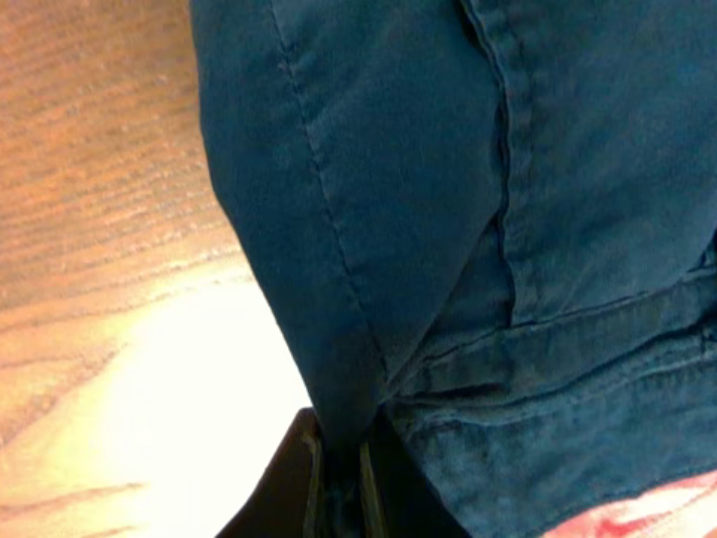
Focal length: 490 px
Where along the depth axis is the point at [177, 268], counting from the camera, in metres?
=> It's 0.182 m away.
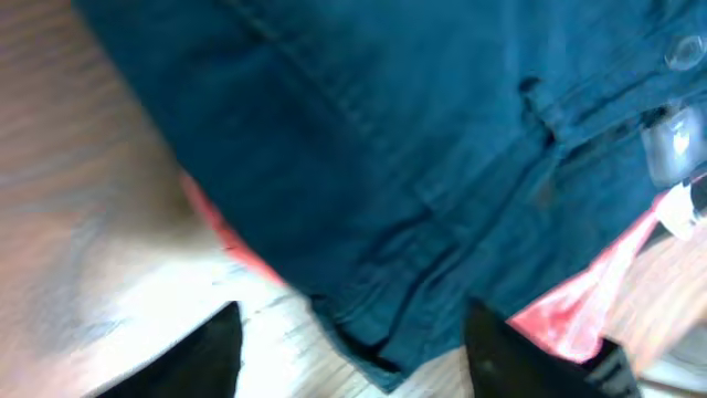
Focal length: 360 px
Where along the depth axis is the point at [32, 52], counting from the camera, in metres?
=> It's 0.125 m away.
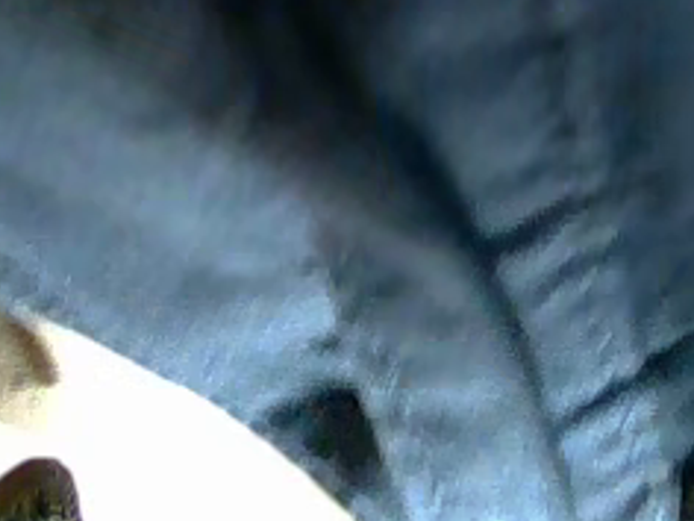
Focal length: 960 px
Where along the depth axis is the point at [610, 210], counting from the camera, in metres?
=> It's 0.074 m away.
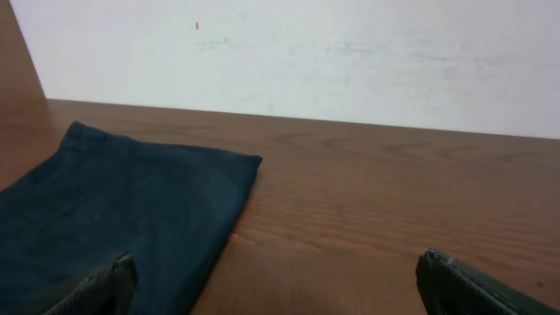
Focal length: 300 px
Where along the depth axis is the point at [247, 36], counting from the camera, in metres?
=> It's 0.546 m away.
